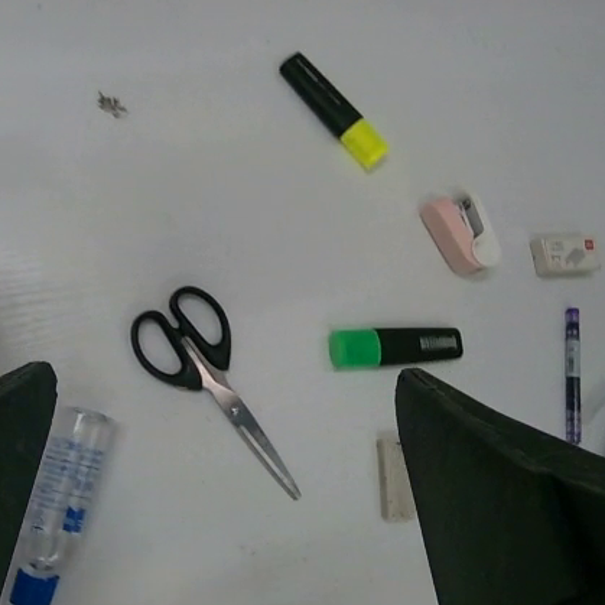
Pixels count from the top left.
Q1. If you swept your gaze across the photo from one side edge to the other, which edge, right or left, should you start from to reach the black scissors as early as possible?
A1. left

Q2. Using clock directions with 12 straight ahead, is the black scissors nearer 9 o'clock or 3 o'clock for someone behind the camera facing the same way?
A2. 9 o'clock

